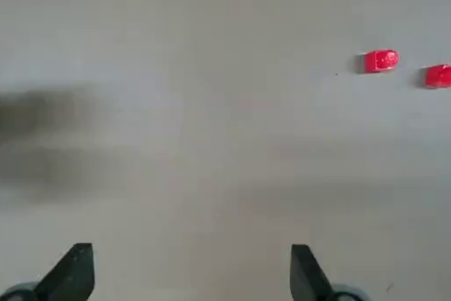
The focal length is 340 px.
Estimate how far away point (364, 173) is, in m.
0.601
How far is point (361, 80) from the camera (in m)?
0.590
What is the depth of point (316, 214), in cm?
60.4
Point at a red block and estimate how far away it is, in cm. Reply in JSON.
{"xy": [447, 75], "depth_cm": 55.2}
